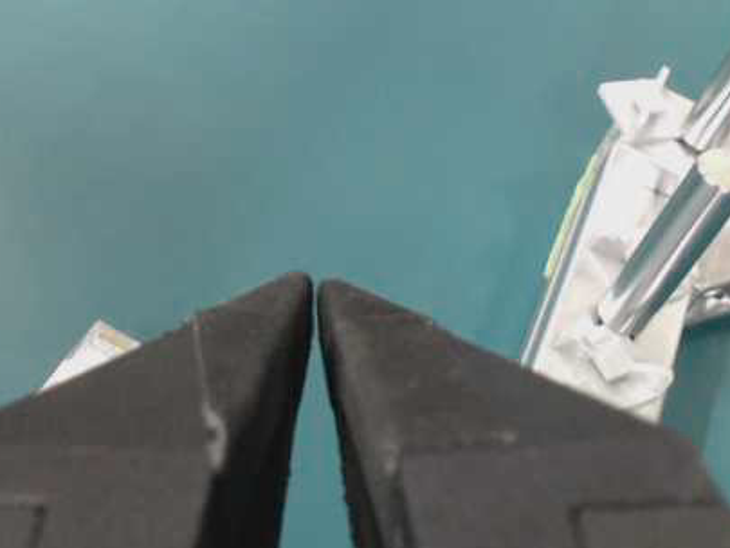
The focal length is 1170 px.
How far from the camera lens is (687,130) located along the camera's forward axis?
30.3cm

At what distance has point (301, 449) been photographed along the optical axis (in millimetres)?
264

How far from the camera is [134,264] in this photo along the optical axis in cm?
28.5

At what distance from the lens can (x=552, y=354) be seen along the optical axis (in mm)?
261

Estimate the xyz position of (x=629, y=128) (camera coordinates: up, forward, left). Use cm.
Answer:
(3.8, 30.5, -6.9)

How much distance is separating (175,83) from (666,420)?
0.16m

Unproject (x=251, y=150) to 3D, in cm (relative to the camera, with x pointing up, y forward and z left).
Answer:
(3.4, 32.0, 3.1)

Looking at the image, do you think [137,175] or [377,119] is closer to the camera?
[137,175]

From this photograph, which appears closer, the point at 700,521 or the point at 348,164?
the point at 700,521

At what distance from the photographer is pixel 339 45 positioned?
0.36 m

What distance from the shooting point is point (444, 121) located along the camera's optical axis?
34.7 centimetres

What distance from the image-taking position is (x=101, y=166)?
302mm

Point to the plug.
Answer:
(96, 348)

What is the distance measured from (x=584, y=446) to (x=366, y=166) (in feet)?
0.81

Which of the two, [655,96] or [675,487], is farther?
[655,96]

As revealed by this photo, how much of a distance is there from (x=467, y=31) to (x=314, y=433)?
16.5 cm

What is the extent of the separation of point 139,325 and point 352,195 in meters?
0.07

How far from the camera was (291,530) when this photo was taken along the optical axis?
251 millimetres
